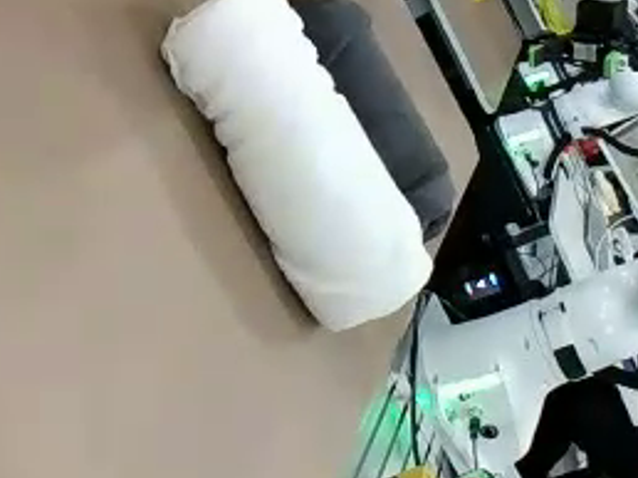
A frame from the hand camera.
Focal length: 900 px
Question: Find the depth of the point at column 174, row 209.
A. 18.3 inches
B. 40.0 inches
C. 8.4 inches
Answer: A. 18.3 inches

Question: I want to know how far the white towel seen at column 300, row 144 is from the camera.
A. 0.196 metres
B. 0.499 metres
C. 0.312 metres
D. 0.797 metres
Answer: B. 0.499 metres

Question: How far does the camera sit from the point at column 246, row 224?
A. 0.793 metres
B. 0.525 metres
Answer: B. 0.525 metres

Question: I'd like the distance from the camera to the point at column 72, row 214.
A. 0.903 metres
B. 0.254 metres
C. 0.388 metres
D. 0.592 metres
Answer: C. 0.388 metres

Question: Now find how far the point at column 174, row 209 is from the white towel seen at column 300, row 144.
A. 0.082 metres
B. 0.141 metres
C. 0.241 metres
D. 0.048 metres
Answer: A. 0.082 metres

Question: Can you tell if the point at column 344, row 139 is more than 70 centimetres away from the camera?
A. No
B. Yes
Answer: A. No

